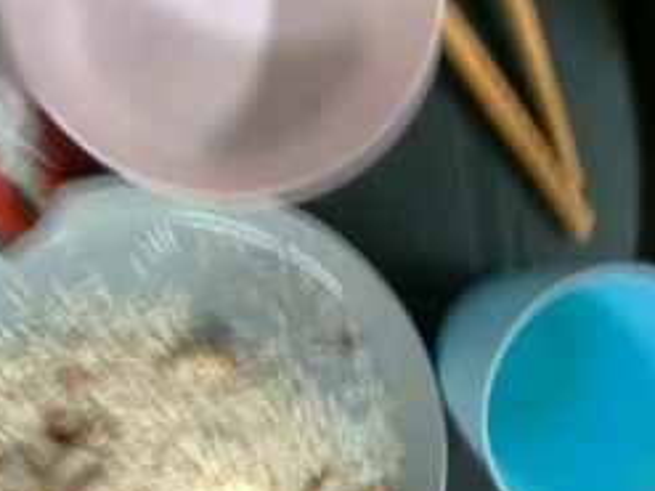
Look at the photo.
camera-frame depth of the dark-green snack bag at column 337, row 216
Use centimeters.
not visible
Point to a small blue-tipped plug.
not found
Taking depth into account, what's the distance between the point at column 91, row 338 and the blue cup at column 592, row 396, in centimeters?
about 16.7cm
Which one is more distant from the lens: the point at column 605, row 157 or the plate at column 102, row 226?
the point at column 605, row 157
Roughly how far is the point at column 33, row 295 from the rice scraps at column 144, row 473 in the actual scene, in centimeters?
about 6.5cm
